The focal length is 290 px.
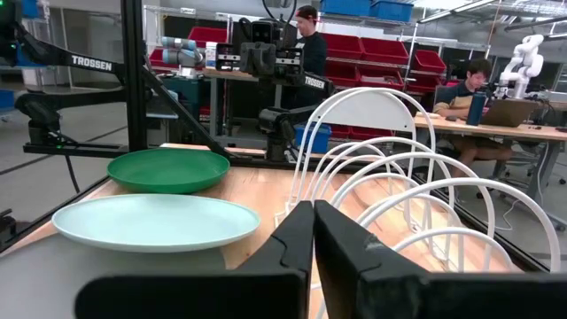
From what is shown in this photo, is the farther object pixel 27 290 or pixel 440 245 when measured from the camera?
pixel 440 245

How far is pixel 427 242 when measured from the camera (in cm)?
47.9

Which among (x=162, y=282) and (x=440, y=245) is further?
(x=440, y=245)

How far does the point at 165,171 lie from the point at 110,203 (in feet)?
0.59

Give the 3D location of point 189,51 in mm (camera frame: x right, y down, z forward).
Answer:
(-789, -899, 2358)

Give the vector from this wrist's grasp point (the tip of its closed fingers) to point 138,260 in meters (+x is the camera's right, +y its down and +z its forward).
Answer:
(-0.201, 0.112, 0.263)

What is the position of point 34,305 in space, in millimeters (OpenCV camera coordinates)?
(-257, 149, 293)

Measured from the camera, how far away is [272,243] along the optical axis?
69 millimetres

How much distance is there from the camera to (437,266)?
422 mm

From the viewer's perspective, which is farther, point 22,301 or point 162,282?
point 22,301

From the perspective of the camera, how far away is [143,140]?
28.47 inches

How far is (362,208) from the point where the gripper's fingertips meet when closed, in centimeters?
49.7

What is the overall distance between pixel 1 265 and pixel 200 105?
7.760ft

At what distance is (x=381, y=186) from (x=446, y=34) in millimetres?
4535

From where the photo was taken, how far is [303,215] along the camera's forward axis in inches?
3.47

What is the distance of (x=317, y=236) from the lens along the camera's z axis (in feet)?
0.28

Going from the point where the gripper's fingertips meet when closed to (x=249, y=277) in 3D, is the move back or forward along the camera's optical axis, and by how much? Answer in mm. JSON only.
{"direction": "back", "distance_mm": 75}

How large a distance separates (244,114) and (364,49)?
5.250 feet

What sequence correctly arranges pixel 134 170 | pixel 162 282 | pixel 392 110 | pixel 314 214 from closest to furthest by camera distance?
1. pixel 162 282
2. pixel 314 214
3. pixel 392 110
4. pixel 134 170

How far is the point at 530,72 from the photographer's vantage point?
2.70 metres

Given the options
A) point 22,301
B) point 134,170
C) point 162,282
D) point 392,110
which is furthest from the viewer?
point 134,170

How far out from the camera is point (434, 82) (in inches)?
138.12

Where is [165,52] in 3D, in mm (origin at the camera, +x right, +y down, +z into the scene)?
(-998, -902, 2382)

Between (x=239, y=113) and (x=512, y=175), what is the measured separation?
3.16m

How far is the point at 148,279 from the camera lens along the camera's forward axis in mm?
33

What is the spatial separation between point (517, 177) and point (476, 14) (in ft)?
8.32

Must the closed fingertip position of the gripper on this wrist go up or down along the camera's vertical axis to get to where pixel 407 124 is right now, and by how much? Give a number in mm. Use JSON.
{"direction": "up", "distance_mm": 76}
